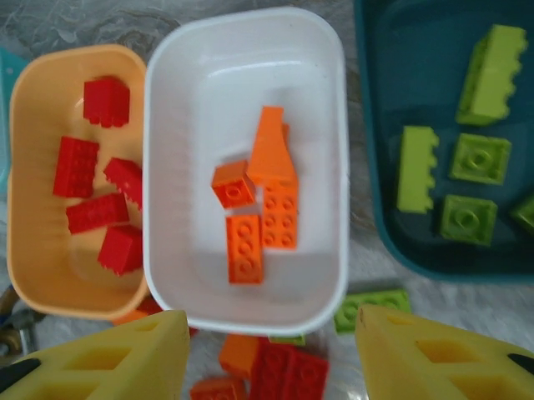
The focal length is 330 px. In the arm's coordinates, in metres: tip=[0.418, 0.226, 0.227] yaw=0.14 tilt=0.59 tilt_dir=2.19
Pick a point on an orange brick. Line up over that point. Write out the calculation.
Orange brick: at (238, 354)
Going straight down, the gripper lands at: (334, 259)
Offset right in the picture ~ -0.089 m
Offset up in the picture ~ -0.087 m
Picture right, in the arm's axes = (cos(yaw), sin(yaw)) = (cos(0.14), sin(0.14)) = (0.990, 0.140)
Picture up, in the arm's axes = (-sin(yaw), cos(yaw)) = (-0.140, 0.990)
Move = offset right * picture right + offset up * picture up = -0.089 * (0.990, 0.140) + (-0.087) * (-0.140, 0.990) = (-0.076, -0.099) m
Goal = tip + move = (0.418, 0.226) + (-0.076, -0.099) = (0.342, 0.127) m
Length of the move = sqrt((-0.076)**2 + (-0.099)**2) = 0.125 m
Lined up already (within 0.02 m)? 0.125 >= 0.02, so no
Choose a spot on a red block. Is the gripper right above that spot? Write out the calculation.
Red block: at (77, 158)
Going straight down, the gripper lands at: (334, 259)
Offset right in the picture ~ -0.263 m
Offset up in the picture ~ 0.101 m
Picture right, in the arm's axes = (cos(yaw), sin(yaw)) = (cos(0.14), sin(0.14)) = (0.990, 0.140)
Picture up, in the arm's axes = (-sin(yaw), cos(yaw)) = (-0.140, 0.990)
Move = offset right * picture right + offset up * picture up = -0.263 * (0.990, 0.140) + 0.101 * (-0.140, 0.990) = (-0.275, 0.063) m
Goal = tip + move = (0.418, 0.226) + (-0.275, 0.063) = (0.143, 0.289) m
Length of the move = sqrt((-0.275)**2 + 0.063**2) = 0.282 m
Lined up (within 0.02 m)? 0.282 >= 0.02, so no
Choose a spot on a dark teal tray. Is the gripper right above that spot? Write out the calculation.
Dark teal tray: at (415, 45)
Going straight down, the gripper lands at: (334, 259)
Offset right in the picture ~ 0.072 m
Offset up in the picture ~ 0.178 m
Picture right, in the arm's axes = (cos(yaw), sin(yaw)) = (cos(0.14), sin(0.14)) = (0.990, 0.140)
Picture up, in the arm's axes = (-sin(yaw), cos(yaw)) = (-0.140, 0.990)
Move = offset right * picture right + offset up * picture up = 0.072 * (0.990, 0.140) + 0.178 * (-0.140, 0.990) = (0.046, 0.186) m
Goal = tip + move = (0.418, 0.226) + (0.046, 0.186) = (0.464, 0.412) m
Length of the move = sqrt(0.046**2 + 0.186**2) = 0.192 m
Lined up (within 0.02 m)? 0.192 >= 0.02, so no
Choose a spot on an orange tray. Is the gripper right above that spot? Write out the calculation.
Orange tray: at (56, 272)
Going straight down, the gripper lands at: (334, 259)
Offset right in the picture ~ -0.292 m
Offset up in the picture ~ -0.020 m
Picture right, in the arm's axes = (cos(yaw), sin(yaw)) = (cos(0.14), sin(0.14)) = (0.990, 0.140)
Picture up, in the arm's axes = (-sin(yaw), cos(yaw)) = (-0.140, 0.990)
Move = offset right * picture right + offset up * picture up = -0.292 * (0.990, 0.140) + (-0.020) * (-0.140, 0.990) = (-0.286, -0.061) m
Goal = tip + move = (0.418, 0.226) + (-0.286, -0.061) = (0.132, 0.165) m
Length of the move = sqrt((-0.286)**2 + (-0.061)**2) = 0.292 m
Lined up (within 0.02 m)? 0.292 >= 0.02, so no
